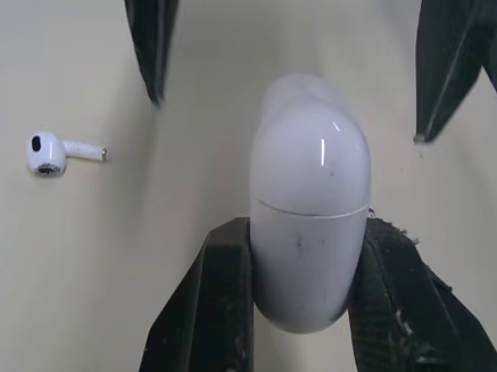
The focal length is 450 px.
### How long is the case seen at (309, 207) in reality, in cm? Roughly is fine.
5cm.

